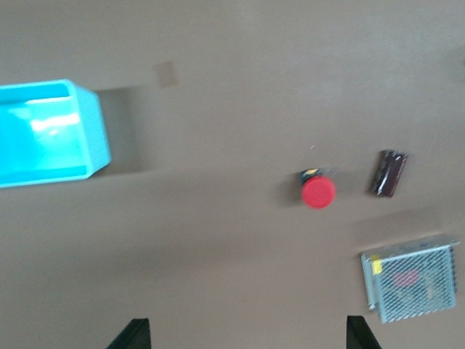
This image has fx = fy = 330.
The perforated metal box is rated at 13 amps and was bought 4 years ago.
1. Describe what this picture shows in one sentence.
A bright blue open bin, a small object with a round red top, a small dark object and a perforated metal box are spread out on a plain grey-brown surface.
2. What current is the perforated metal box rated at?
13 amps
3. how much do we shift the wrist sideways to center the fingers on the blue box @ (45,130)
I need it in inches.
11.3 inches to the left
